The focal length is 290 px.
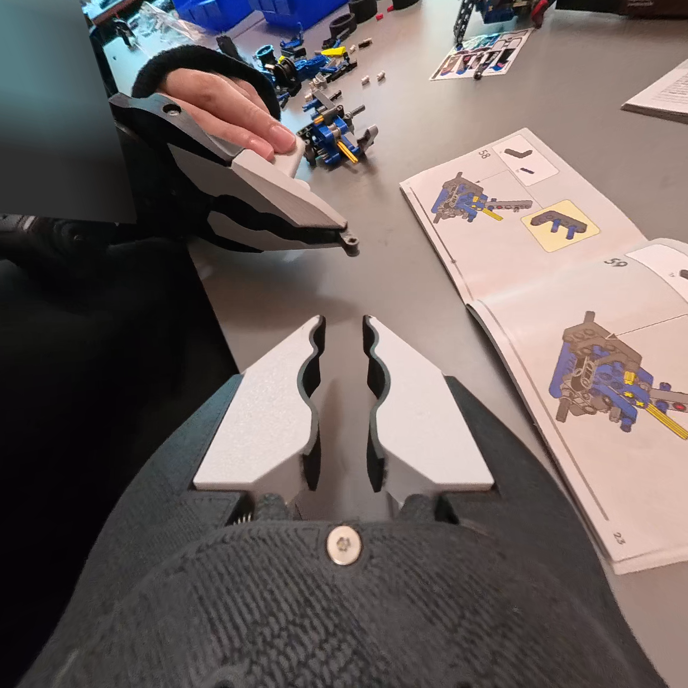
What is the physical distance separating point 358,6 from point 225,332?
56.6cm

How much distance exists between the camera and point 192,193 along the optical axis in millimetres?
181

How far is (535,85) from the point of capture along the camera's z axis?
259 mm

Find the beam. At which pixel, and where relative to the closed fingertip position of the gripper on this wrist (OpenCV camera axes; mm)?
(350, 245), offset (4, -39, 4)

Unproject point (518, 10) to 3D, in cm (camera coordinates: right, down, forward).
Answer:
(18.7, -35.7, 30.9)

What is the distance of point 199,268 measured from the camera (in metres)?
0.283

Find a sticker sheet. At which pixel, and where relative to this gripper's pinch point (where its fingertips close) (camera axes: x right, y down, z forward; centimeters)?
(480, 56), offset (14.6, -29.4, 15.6)

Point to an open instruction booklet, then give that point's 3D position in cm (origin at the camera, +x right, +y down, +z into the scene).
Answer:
(521,260), at (11.1, -5.2, 18.0)

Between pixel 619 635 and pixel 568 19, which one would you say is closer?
pixel 619 635

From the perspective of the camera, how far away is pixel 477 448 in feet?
0.231

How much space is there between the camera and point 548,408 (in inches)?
5.26

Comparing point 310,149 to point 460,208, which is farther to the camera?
point 310,149

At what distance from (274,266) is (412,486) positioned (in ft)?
0.731

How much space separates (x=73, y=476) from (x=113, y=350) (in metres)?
0.079

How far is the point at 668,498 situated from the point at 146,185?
11.96 inches

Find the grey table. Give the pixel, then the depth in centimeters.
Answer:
(391, 283), 20.5 centimeters

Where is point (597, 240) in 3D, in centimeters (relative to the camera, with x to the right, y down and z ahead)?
(15.1, -6.1, 17.1)

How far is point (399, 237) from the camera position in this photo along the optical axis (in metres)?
0.224

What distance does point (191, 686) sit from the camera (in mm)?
36

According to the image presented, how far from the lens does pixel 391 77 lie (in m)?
0.346

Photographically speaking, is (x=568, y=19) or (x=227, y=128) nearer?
(x=227, y=128)
